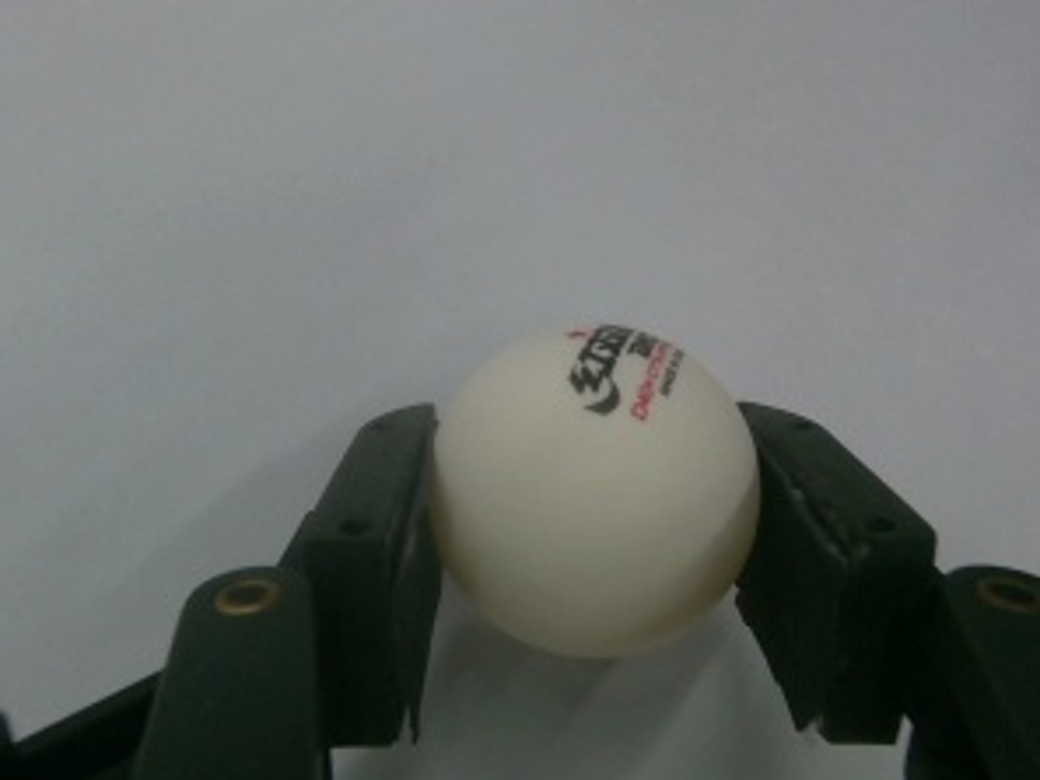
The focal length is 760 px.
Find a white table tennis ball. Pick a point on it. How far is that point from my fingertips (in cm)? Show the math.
Where the fingertips would meet: pixel (580, 463), depth ~ 11.2 cm
White table tennis ball: pixel (597, 463), depth ~ 6.6 cm
Ahead = object depth - fingertip depth = 6.6 - 11.2 = -4.6 cm
Right of the fingertips ~ -0.3 cm
Down from the fingertips ~ -0.3 cm
Total distance = sqrt(ahead**2 + right**2 + down**2) = sqrt((-4.6)**2 + (-0.3)**2 + (-0.3)**2) = 4.6 cm
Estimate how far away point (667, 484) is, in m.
0.067
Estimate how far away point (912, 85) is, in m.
0.189
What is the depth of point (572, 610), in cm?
7.0
